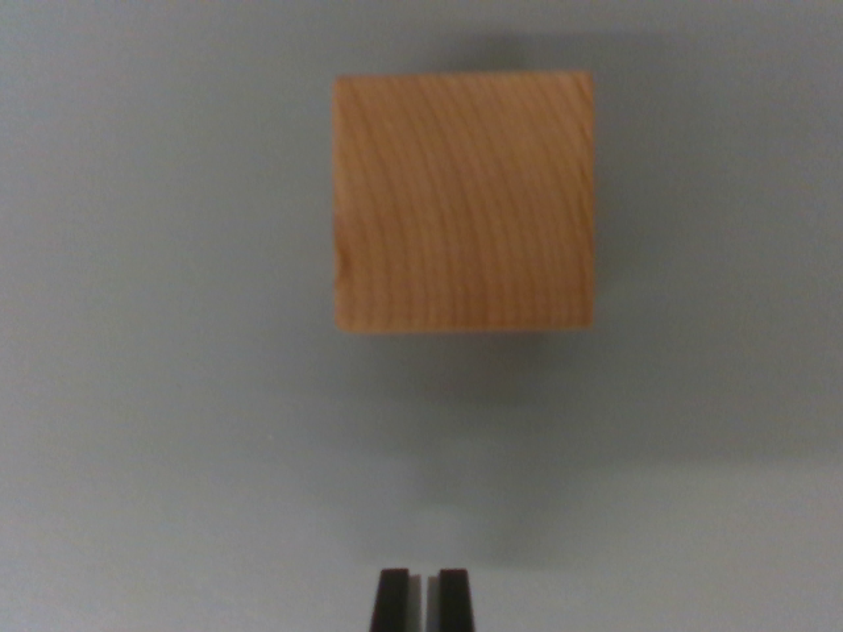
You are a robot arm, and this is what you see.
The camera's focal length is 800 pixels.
1. What's the actual width across the light wooden cube?
A: 0.029 m
B: 0.020 m
C: 0.043 m
D: 0.013 m
C
2. The light wooden cube — depth?
A: 0.134 m
B: 0.464 m
C: 0.249 m
A
